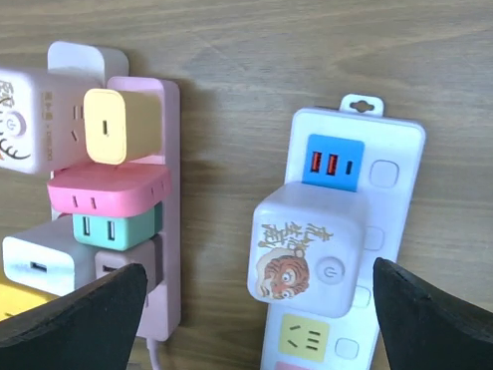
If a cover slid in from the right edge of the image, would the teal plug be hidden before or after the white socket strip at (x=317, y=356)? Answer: after
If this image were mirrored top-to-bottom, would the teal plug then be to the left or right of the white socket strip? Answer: left
